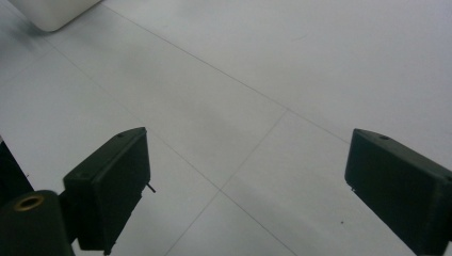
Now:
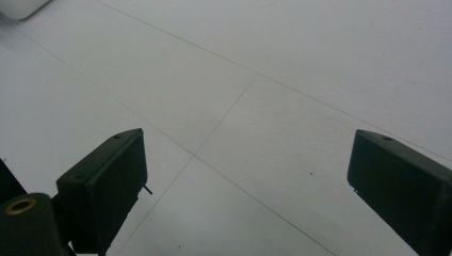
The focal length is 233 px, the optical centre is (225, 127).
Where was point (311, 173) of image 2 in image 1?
[342, 223]
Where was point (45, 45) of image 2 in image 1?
[73, 59]
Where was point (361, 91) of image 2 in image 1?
[396, 138]
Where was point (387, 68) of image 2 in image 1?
[423, 116]
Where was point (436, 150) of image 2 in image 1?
out of view
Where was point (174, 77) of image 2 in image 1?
[201, 104]
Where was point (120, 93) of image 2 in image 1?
[146, 116]
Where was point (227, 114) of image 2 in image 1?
[255, 150]
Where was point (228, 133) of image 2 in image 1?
[255, 171]
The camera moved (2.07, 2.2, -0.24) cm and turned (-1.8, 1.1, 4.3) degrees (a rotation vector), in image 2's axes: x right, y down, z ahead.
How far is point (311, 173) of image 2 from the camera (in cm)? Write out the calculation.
Same point in image 1: (342, 223)
Lens distortion: small
Corrected for the turn = (342, 223) rotated by (1.8, -1.1, -4.3) degrees = (342, 205)
Parallax in y = 205 − 173 = 32 px
Pixels from centre = 205 − 127 = 78 px
Depth = (focal length × move down − pixels from centre × move ahead) / parallax = (233 × 2.2 − 78 × (-0.24)) / 32 = (512.6 − (-18.72)) / 32 = 531.32 / 32 = 16.6 cm
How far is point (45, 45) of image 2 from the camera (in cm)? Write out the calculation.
Same point in image 1: (73, 59)
Lens distortion: small
Corrected for the turn = (73, 59) rotated by (1.8, -1.1, -4.3) degrees = (60, 62)
Parallax in y = 62 − 45 = 17 px
Pixels from centre = 62 − 127 = -65 px
Depth = (focal length × move down − pixels from centre × move ahead) / parallax = (233 × 2.2 − (-65) × (-0.24)) / 17 = (512.6 − 15.6) / 17 = 497 / 17 = 29.2 cm
